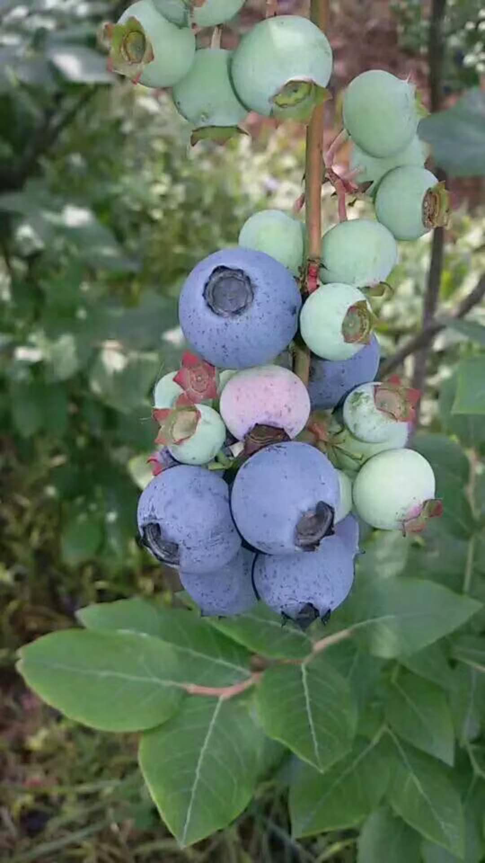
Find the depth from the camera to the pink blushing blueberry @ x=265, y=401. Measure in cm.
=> 19.6
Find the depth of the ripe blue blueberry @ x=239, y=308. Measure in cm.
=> 19.1
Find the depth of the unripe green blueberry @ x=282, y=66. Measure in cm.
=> 19.0
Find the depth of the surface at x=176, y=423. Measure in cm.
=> 19.9
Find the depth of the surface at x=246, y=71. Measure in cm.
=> 19.4
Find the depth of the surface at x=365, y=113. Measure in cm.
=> 20.6
